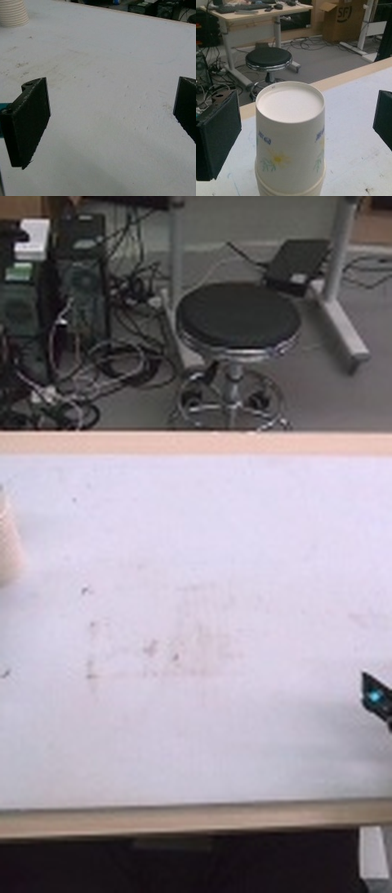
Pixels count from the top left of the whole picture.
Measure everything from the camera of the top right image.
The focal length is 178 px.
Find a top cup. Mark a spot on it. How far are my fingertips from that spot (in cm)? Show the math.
Where the fingertips would meet: at (306, 109), depth ≈ 11.4 cm
Top cup: at (290, 122), depth ≈ 11.9 cm
Ahead = object depth - fingertip depth = 11.9 - 11.4 = 0.5 cm
Right of the fingertips ≈ -1.0 cm
Down from the fingertips ≈ 0.9 cm
Distance = √(ahead² + right² + down²) = √(0.5² + (-1.0)² + 0.9²) = 1.4 cm
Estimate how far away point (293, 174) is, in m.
0.143
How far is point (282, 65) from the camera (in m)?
1.146
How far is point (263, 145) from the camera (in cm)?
13.8
